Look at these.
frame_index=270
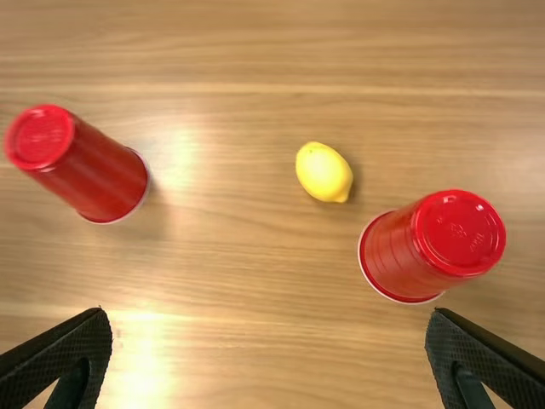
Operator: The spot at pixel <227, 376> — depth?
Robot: ~31.5 cm.
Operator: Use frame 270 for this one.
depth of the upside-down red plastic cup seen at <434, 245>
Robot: ~22.4 cm.
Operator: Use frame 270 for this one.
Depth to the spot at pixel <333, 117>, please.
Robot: ~38.6 cm.
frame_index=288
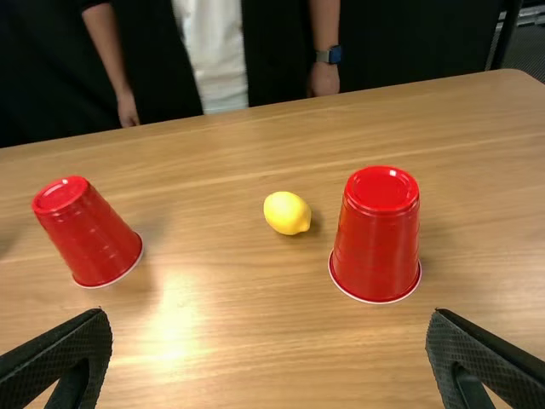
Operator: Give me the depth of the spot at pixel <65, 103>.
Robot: ~72.4 cm.
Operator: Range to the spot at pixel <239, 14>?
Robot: ~61.9 cm.
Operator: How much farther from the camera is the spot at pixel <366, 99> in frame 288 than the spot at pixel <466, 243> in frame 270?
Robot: 41.4 cm.
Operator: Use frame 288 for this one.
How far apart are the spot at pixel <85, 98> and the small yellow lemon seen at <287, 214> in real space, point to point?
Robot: ~59.2 cm.
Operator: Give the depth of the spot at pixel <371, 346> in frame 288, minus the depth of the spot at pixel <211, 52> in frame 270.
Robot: -12.5 cm.
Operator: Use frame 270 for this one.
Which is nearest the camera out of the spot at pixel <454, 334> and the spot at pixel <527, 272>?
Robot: The spot at pixel <454, 334>.
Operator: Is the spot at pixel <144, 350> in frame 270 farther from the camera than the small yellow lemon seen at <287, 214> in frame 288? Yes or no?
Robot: No.
